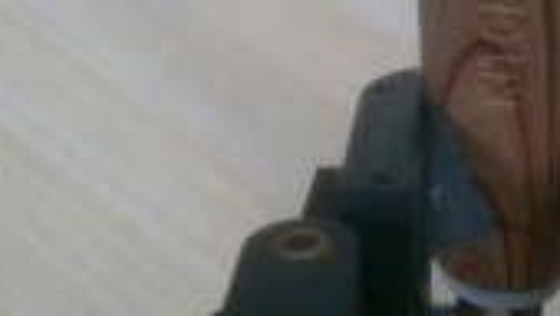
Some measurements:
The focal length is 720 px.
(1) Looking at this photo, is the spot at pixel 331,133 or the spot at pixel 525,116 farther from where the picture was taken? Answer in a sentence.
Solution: The spot at pixel 331,133 is deeper.
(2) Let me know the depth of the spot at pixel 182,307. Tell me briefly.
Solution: Estimated at 20.4cm.
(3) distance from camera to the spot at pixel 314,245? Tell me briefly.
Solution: About 7.3cm.
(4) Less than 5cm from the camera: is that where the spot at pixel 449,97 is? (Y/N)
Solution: N.
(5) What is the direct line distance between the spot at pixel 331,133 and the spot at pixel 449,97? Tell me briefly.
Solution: Around 11.5cm, point to point.
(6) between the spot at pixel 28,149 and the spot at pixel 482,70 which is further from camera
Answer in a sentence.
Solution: The spot at pixel 28,149 is further away.
